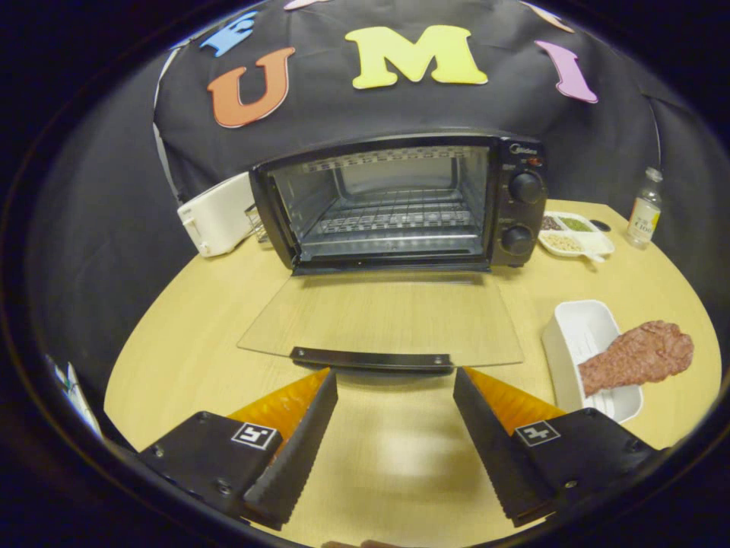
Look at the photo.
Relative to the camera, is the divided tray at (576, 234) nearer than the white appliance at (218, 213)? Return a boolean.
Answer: true
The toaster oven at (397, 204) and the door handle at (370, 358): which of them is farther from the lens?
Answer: the toaster oven
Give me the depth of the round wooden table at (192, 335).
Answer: 31.1 cm
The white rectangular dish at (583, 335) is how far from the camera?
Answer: 17.2 cm
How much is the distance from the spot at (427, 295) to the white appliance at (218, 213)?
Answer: 48.5 cm
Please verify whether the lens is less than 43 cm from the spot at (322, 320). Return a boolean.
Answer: true
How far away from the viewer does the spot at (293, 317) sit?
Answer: 30.7 cm
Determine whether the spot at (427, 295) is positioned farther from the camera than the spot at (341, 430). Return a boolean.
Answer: true
